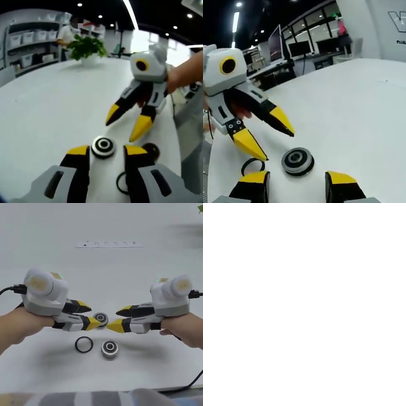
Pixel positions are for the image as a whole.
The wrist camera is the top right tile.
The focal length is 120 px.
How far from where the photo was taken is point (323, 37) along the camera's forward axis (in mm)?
3137

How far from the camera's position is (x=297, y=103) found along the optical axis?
34.9 centimetres

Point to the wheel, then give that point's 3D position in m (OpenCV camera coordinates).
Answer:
(297, 160), at (-0.008, 0.075, 0.136)

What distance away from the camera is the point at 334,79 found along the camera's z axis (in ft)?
1.619

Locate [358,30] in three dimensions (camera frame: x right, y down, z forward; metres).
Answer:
(0.907, -1.213, 1.579)

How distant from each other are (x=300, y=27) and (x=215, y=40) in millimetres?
2835

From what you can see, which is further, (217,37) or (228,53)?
(217,37)

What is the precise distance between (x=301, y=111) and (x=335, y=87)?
16.8 centimetres

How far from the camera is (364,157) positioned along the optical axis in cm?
13.5

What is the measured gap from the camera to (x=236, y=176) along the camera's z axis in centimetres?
14.4

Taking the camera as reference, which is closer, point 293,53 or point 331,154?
point 331,154

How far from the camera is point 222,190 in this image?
11.4cm

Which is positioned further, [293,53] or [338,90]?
[293,53]

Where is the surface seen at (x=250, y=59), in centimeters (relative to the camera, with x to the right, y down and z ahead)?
(-151.1, -124.3, 300.1)

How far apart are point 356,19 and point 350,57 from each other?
71.5cm

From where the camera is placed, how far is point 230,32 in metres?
2.630

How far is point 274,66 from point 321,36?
3.178 meters

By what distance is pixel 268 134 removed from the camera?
0.788ft
